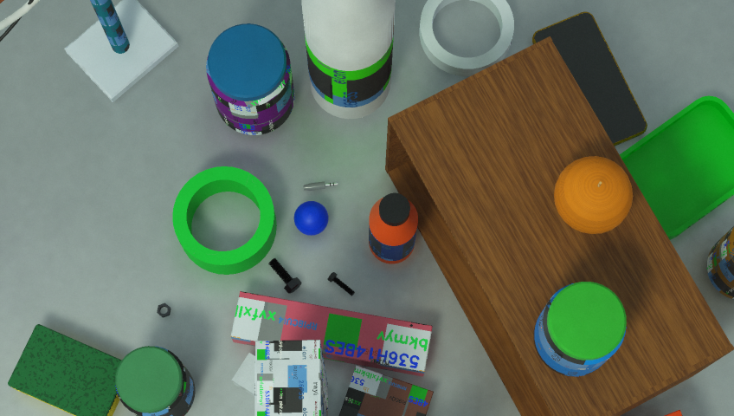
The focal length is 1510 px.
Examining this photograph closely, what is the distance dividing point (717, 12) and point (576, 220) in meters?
0.419

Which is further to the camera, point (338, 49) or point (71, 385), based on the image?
point (71, 385)

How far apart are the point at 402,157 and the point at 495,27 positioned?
0.192 metres

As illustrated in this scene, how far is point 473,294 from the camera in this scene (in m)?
1.575

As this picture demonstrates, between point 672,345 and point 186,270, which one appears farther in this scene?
point 186,270

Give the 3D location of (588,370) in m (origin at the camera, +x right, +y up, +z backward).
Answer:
(0.196, -0.144, -1.338)

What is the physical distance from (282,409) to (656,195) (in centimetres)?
54.1

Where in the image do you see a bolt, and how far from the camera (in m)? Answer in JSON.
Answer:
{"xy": [340, 283], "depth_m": 1.576}

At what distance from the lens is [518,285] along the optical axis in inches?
55.02

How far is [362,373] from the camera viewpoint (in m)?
1.533

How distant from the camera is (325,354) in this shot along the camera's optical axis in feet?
5.032

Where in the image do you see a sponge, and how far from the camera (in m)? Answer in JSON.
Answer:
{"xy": [67, 374], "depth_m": 1.525}

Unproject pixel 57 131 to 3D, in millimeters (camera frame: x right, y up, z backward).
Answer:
(-333, 82, -1623)

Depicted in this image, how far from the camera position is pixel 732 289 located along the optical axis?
60.72 inches

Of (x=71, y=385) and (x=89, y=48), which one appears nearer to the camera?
(x=71, y=385)

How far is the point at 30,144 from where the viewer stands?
5.311 ft

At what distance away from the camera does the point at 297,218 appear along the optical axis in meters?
1.570

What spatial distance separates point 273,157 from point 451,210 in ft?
0.905

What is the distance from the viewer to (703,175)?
5.281ft
